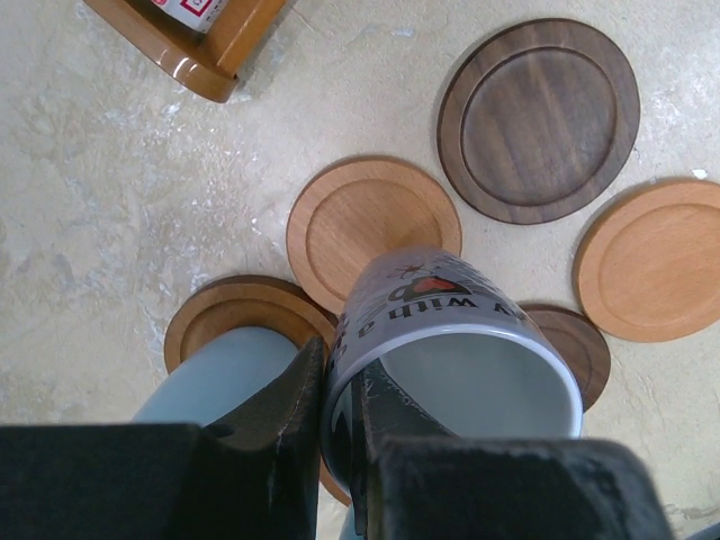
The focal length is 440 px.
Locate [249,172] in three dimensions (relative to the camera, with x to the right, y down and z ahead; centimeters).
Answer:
(-5.9, -5.1, 22.0)

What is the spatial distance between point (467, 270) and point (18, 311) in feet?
0.886

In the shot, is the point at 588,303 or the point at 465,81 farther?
the point at 588,303

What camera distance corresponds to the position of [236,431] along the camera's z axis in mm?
72

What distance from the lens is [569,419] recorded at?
0.113 meters

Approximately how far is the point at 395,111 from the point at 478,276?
0.099 metres

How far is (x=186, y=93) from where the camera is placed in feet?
0.675

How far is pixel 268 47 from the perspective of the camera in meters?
0.196

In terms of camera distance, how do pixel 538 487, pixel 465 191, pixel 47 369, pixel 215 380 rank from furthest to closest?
pixel 47 369
pixel 465 191
pixel 215 380
pixel 538 487

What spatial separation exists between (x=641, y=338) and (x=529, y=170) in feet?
0.385

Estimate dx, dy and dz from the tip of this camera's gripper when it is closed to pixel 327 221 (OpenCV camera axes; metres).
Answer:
(-0.011, -0.051, 0.073)

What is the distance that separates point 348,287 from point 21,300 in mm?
197

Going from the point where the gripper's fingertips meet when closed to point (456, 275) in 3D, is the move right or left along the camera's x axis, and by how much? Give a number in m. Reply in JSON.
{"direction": "right", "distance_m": 0.036}

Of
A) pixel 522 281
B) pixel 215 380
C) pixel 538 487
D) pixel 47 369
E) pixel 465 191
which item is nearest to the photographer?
pixel 538 487

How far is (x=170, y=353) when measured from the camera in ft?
0.835

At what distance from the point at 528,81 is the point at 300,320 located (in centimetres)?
16.2

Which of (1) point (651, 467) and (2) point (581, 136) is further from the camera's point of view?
(1) point (651, 467)

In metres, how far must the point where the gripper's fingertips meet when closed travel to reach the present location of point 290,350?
0.098

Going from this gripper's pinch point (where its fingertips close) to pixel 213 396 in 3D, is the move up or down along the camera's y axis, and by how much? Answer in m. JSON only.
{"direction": "down", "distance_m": 0.025}

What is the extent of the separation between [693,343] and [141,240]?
31.5cm

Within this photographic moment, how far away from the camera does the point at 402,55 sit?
194 mm

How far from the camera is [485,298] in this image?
0.392 feet

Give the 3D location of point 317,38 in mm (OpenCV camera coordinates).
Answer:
(-21, -105, 193)

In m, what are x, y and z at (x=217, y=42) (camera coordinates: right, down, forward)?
(-0.059, -0.093, 0.174)

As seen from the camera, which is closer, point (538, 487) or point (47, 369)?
point (538, 487)

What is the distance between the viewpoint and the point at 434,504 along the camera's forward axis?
0.099 feet

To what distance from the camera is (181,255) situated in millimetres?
240
